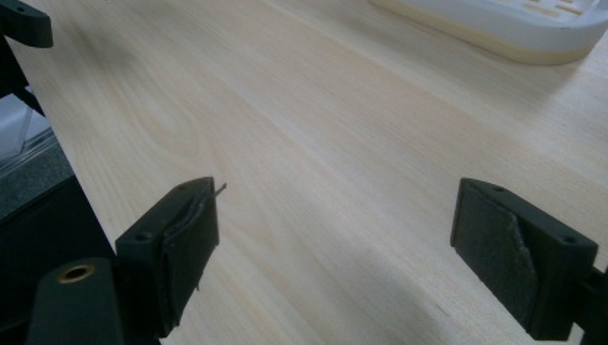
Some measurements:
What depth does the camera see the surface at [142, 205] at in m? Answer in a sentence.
Looking through the camera, the surface at [142, 205] is about 0.172 meters away.

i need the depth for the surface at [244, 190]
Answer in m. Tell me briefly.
The scene depth at the surface at [244, 190] is 0.169 meters.

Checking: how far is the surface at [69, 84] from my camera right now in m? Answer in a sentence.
The camera is separated from the surface at [69, 84] by 0.241 meters.

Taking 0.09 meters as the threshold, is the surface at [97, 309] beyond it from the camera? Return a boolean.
false

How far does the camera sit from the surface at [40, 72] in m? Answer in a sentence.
From the lens, the surface at [40, 72] is about 0.254 meters away.

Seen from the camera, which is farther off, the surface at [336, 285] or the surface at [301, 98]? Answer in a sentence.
Between the surface at [336, 285] and the surface at [301, 98], the object deeper in the scene is the surface at [301, 98].

